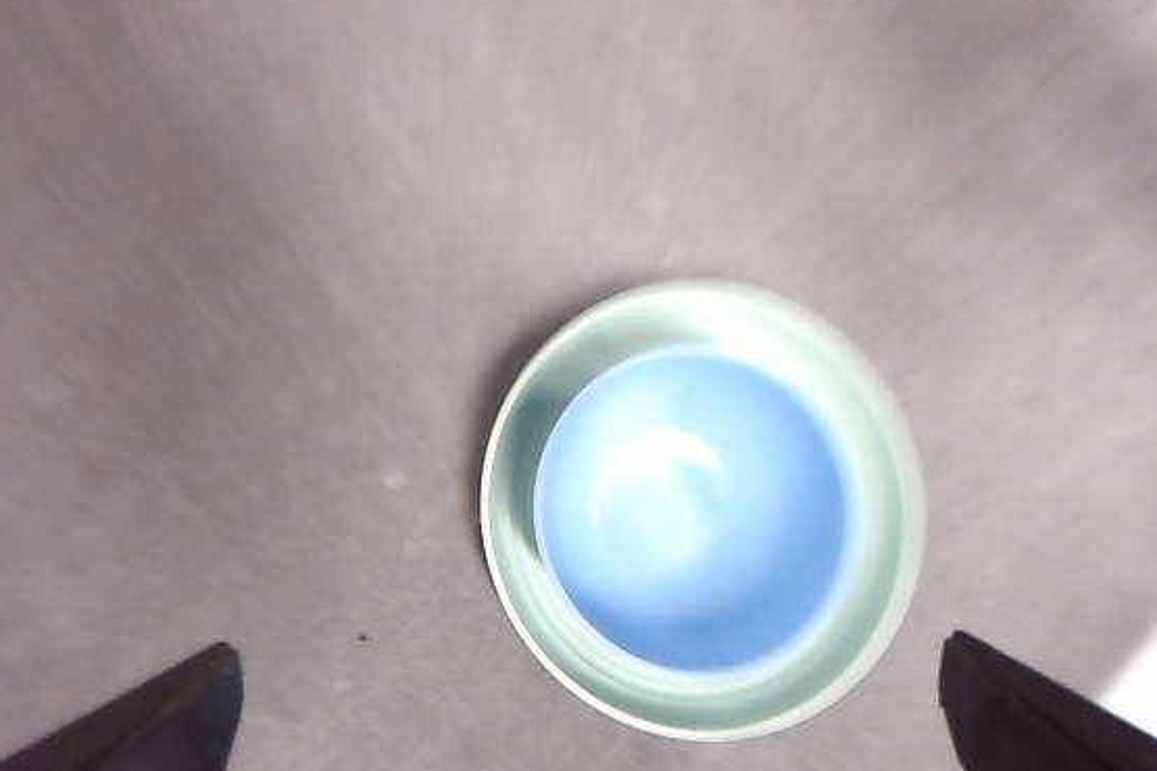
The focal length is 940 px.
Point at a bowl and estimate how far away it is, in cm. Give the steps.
Position in the image: (701, 482)
Opposite edges: (703, 280), (703, 738)
Apparent span = 738 - 280 = 458 px
True span ≈ 20.8 cm
Distance = focal length * true span / apparent span = 940 * 20.8 / 458 = 42.7 cm
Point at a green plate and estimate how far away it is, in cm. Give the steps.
Position in the image: (761, 330)
Opposite edges: (703, 282), (703, 738)
Apparent span = 738 - 282 = 456 px
True span ≈ 20.7 cm
Distance = focal length * true span / apparent span = 940 * 20.7 / 456 = 42.7 cm
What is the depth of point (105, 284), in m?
0.416
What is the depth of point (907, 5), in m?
0.509
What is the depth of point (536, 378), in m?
0.427
